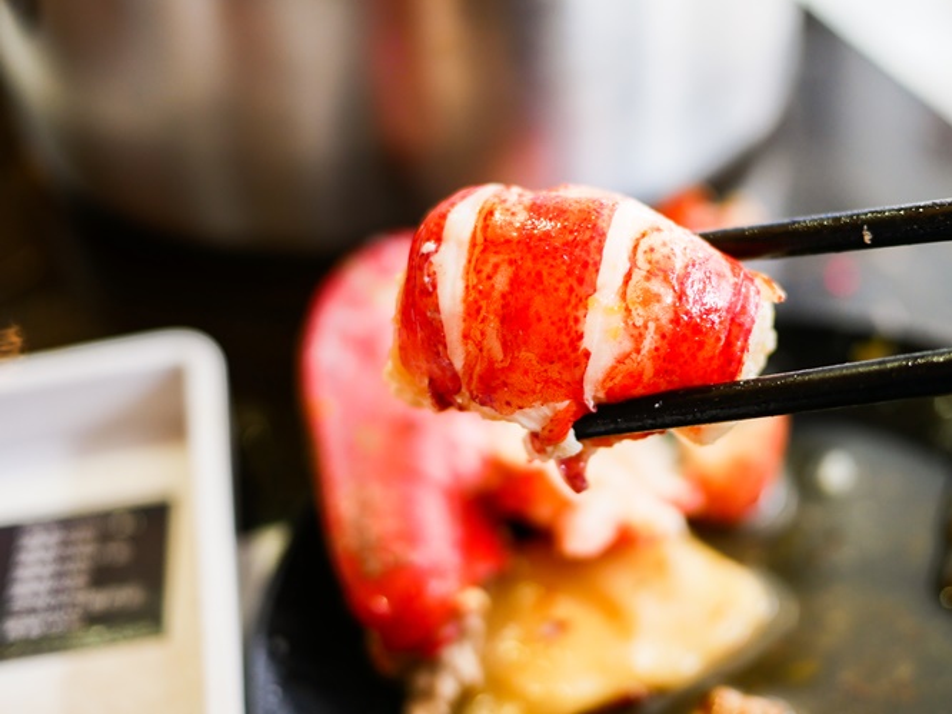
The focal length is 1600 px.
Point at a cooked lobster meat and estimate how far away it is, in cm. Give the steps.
Pixel: (569, 311)
Edge pixels: (398, 311), (772, 314)
Size in the image = √((772 − 398)² + (314 − 311)²) = 374 px
True size ≈ 4.9 cm
Distance = focal length × true size ÷ size in the image = 1600 × 4.9 ÷ 374 = 21.0 cm
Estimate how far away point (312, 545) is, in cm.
28.6
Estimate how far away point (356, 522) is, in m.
0.28
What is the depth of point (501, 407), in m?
0.21
